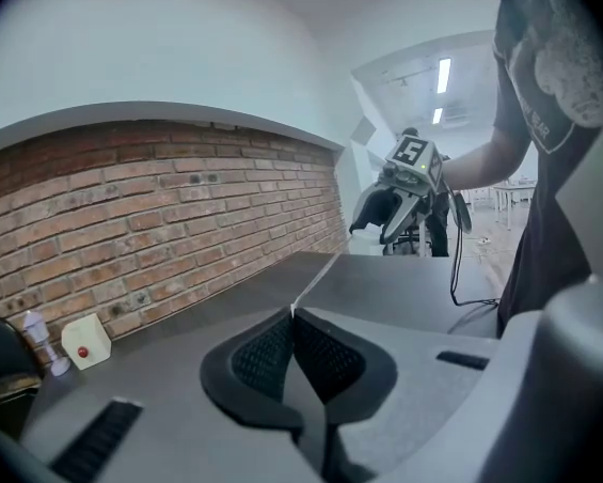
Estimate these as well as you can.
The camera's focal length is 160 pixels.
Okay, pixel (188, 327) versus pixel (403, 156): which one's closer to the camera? Pixel (403, 156)
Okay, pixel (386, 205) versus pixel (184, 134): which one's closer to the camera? Pixel (386, 205)
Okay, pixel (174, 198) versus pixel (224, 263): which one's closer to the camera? Pixel (174, 198)
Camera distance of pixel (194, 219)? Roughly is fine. Approx. 514 millimeters
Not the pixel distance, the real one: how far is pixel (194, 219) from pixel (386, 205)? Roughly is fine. Approx. 598 millimeters
